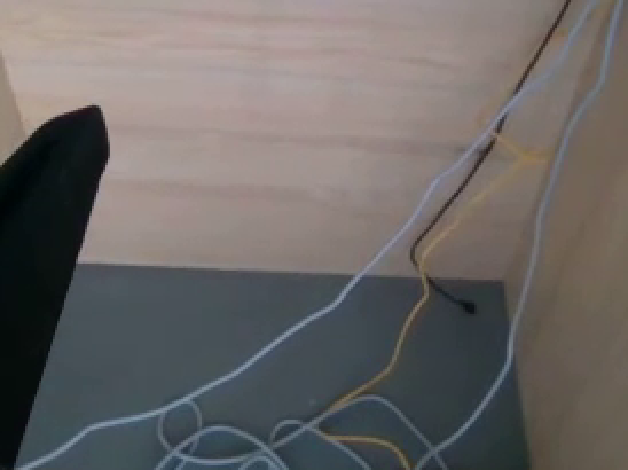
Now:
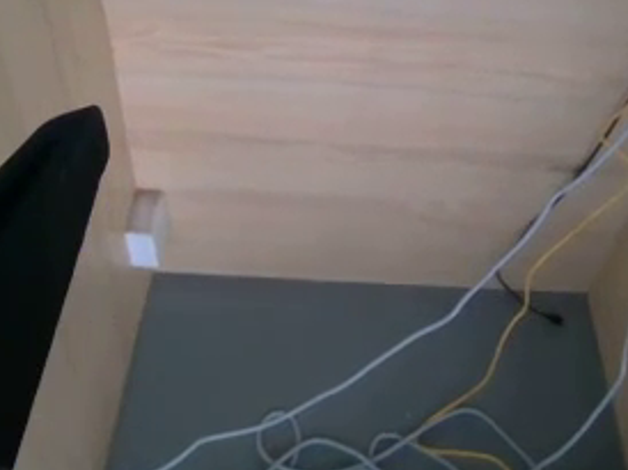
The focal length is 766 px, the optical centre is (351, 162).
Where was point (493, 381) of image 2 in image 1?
[399, 368]
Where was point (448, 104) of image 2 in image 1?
[334, 90]
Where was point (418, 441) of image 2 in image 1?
[319, 427]
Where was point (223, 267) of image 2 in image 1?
[136, 256]
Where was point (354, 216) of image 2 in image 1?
[258, 204]
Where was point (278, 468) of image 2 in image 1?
[176, 455]
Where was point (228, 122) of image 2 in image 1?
[120, 110]
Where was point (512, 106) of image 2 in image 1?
[399, 92]
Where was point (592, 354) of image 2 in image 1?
[500, 341]
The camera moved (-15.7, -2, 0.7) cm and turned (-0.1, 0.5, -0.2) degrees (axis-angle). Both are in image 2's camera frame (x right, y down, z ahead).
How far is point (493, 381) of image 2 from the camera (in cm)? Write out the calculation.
Match in image 1: (399, 368)
Lens distortion: small
Corrected for the turn = (399, 368) rotated by (0.1, -0.5, 0.2) degrees = (392, 367)
Shift in x = 392 - 493 = -101 px
Pixels from centre = 392 - 351 = 41 px
Depth = (focal length * move right - pixels from centre * move ahead) / shift = (766 * (-15.7) - 41 * 0.7) / (-101) = (-12026.2 - 28.7) / (-101) = -12054.9 / (-101) = 119.4 cm
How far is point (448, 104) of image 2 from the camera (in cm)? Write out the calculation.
Match in image 1: (334, 90)
Lens distortion: small
Corrected for the turn = (334, 90) rotated by (0.1, -0.5, 0.2) degrees = (328, 89)
Shift in x = 328 - 448 = -120 px
Pixels from centre = 328 - 351 = -23 px
Depth = (focal length * move right - pixels from centre * move ahead) / shift = (766 * (-15.7) - (-23) * 0.7) / (-120) = (-12026.2 - (-16.1)) / (-120) = -12010.1 / (-120) = 100.1 cm
